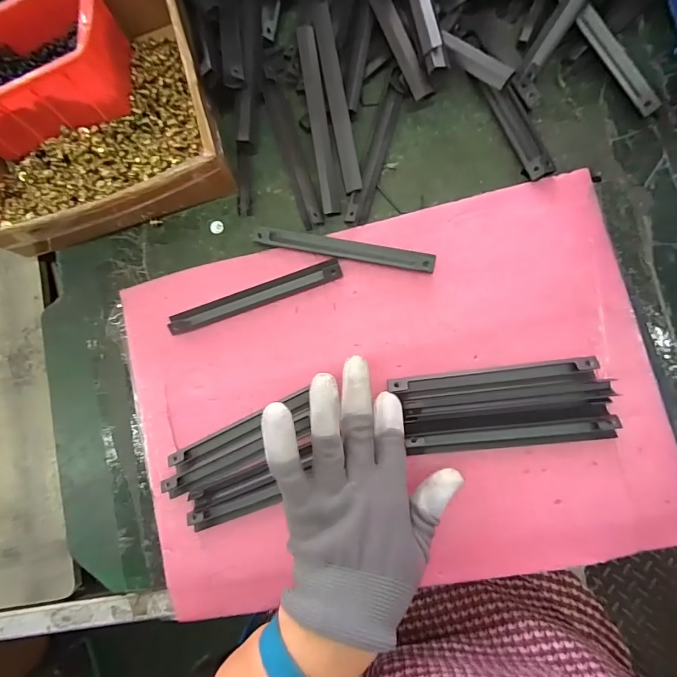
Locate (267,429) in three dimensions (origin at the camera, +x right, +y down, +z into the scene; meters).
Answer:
(-0.042, 0.054, 0.228)

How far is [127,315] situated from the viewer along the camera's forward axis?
1.095 ft

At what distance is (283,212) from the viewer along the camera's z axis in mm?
342

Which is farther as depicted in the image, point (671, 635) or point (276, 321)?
point (671, 635)

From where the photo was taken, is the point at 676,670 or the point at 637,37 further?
the point at 676,670

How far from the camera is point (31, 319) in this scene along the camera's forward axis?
0.358 m

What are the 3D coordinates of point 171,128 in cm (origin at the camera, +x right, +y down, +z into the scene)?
(-13.9, -17.1, 33.0)

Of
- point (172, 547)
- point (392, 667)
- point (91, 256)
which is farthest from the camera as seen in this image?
point (91, 256)

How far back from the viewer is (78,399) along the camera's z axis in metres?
0.335

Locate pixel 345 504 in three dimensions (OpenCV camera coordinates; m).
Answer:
(0.003, 0.101, 0.236)

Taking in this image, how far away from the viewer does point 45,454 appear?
1.103 feet

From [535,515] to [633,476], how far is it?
0.237 ft

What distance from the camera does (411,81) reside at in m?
0.327

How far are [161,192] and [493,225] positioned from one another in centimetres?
25.6

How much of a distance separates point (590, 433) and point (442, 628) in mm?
191

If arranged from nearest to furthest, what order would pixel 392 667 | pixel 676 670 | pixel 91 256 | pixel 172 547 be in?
pixel 392 667, pixel 172 547, pixel 91 256, pixel 676 670

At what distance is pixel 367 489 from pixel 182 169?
26.2 centimetres

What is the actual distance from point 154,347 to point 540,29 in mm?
393

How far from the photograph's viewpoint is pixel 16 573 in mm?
325

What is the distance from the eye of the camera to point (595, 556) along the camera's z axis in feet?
0.914

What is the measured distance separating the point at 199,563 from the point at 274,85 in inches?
15.80

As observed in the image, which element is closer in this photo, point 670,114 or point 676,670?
point 670,114

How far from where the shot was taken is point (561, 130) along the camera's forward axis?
1.078 ft
